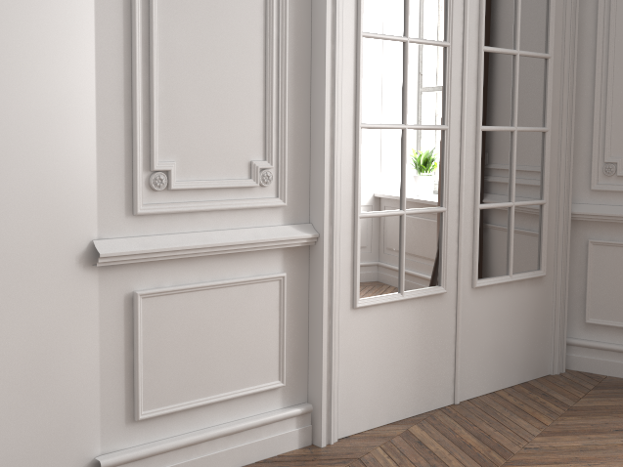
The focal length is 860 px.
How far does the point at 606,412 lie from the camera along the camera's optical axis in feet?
11.7

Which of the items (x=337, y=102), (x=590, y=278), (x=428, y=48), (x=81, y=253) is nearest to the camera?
(x=81, y=253)

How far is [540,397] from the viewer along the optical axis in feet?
12.4

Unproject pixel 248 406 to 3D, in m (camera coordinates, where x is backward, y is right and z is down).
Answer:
(-3.03, -0.22, 0.60)

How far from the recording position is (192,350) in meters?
2.85

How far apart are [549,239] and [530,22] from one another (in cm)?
100

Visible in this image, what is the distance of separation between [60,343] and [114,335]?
0.64 feet

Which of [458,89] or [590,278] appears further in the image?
[590,278]

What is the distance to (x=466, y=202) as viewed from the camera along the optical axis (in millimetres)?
3608

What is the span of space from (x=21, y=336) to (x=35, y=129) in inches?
22.4

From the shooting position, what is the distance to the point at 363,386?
3314 mm

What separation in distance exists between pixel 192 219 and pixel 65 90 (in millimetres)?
590

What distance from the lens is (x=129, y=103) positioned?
2.63 metres

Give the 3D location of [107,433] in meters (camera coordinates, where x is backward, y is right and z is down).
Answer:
(-2.69, -0.63, 0.61)

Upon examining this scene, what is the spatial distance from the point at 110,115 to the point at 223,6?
0.54 m

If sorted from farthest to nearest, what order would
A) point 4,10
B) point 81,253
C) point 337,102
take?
point 337,102
point 81,253
point 4,10

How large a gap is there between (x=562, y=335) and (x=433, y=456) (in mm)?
1343

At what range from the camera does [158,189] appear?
107 inches

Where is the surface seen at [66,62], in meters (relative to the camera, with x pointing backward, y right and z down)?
(-2.46, -0.69, -0.49)

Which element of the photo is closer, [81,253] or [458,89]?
[81,253]

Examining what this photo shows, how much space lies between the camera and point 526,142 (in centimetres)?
385

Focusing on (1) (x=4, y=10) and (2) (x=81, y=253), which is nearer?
(1) (x=4, y=10)

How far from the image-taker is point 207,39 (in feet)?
9.12
